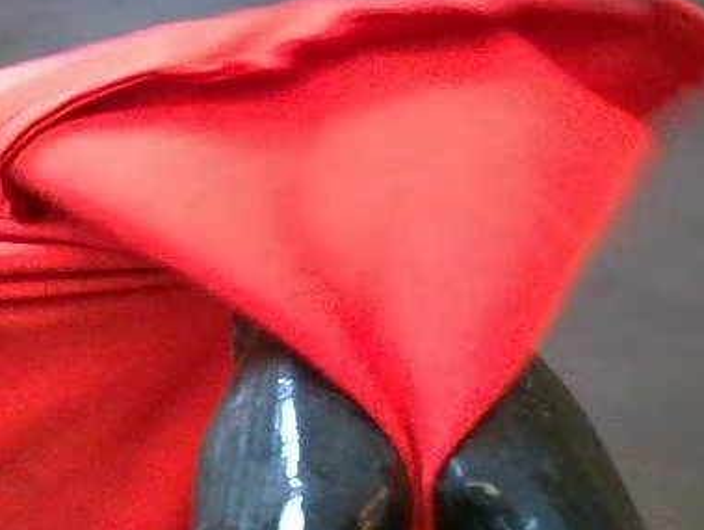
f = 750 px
the depth at point (117,149), in inches?
=> 3.3 inches.
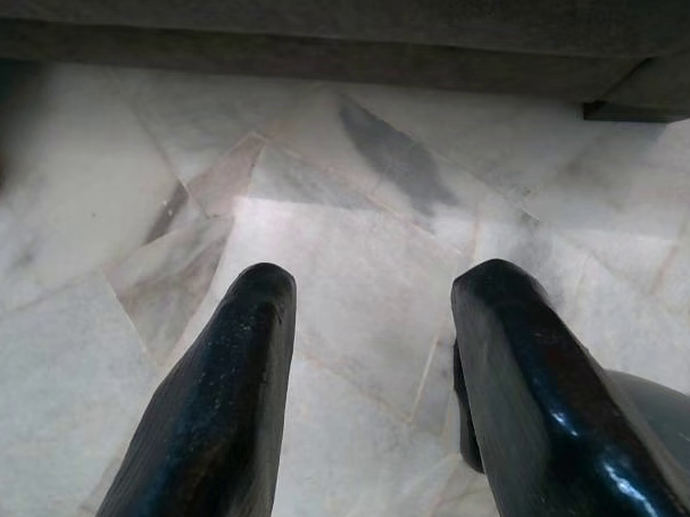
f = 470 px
the depth at the marble floor at (350,213), in inches?
=> 26.2 inches.
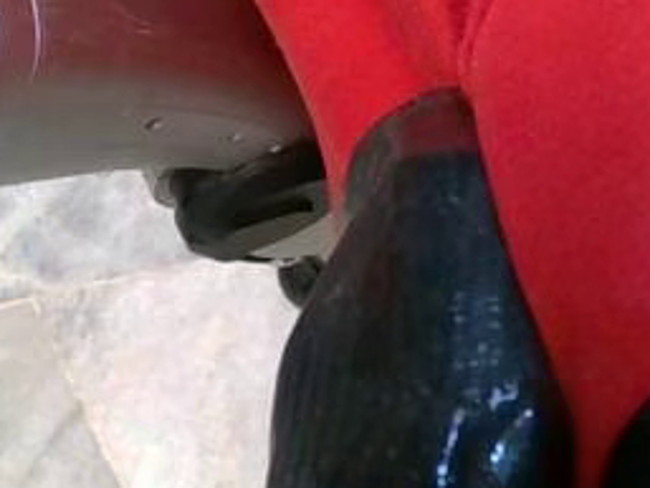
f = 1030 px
the depth at point (89,426), in inches?
=> 33.5 inches.
